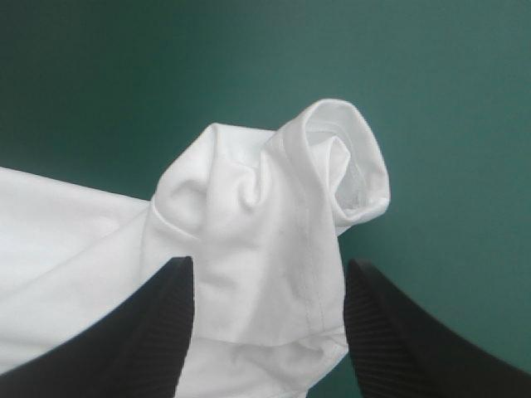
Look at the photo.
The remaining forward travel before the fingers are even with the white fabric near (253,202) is 8 centimeters.
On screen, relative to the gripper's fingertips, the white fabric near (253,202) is higher.
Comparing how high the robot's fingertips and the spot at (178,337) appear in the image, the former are higher.
